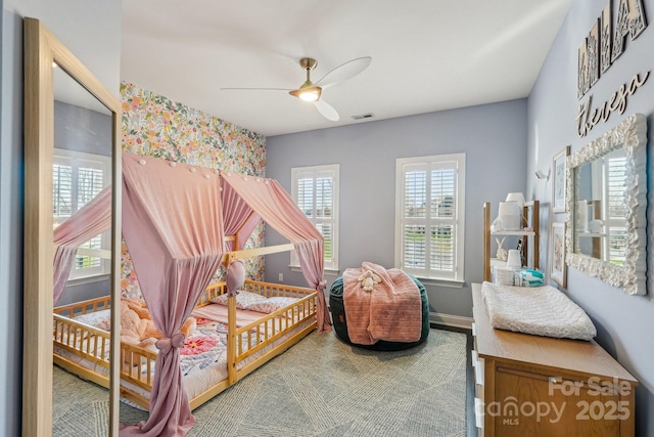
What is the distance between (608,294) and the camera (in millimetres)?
1331

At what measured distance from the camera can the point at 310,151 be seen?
466cm

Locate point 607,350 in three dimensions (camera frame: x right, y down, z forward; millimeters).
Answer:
(1259, 592, 1337)

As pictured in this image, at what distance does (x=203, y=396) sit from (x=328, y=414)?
3.05 ft

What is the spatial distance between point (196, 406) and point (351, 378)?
4.04 feet

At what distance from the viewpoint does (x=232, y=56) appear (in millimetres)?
2480

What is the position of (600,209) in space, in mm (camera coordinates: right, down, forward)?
(1261, -42, 1374)

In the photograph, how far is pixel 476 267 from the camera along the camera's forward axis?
3631 millimetres

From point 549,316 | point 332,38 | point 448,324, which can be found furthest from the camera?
point 448,324

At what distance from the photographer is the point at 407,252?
13.2ft

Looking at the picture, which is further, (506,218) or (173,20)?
(506,218)

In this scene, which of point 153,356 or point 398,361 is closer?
point 153,356

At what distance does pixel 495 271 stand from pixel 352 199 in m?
2.39

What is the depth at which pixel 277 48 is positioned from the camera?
2.35 m

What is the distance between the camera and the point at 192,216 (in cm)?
223

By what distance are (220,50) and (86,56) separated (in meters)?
1.59

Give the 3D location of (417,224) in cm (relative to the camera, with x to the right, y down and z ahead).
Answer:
(120, 8, 395)

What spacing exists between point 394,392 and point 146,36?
3316 mm

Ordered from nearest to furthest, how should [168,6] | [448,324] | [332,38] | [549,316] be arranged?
[549,316]
[168,6]
[332,38]
[448,324]

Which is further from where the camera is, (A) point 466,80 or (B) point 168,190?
(A) point 466,80

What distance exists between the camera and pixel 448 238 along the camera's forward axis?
3.78 m

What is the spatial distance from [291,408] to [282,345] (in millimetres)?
863

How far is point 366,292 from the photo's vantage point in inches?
128
